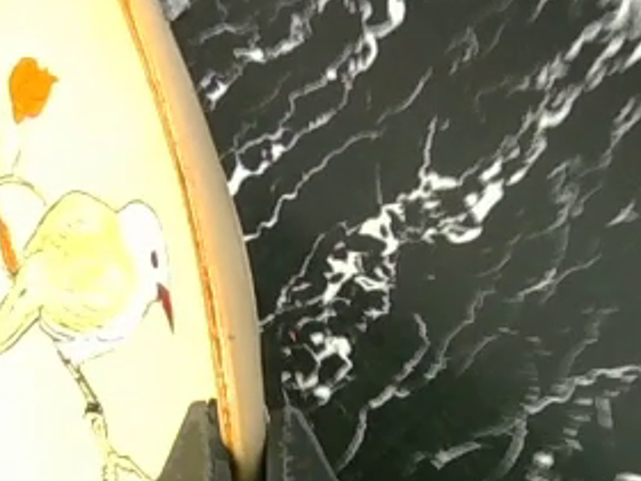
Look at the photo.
In terms of distance to the camera, between point (564,475) and point (285,436) the larger belongs to point (564,475).
In the real scene, point (564,475) and point (285,436) are separated by 416 mm, point to point.
Of point (541,418) and point (243,202), the one with the larger depth is point (243,202).
Point (81,30) has a depth from the camera of 179 mm.
The camera sees point (177,147) at a depth of 132 mm.
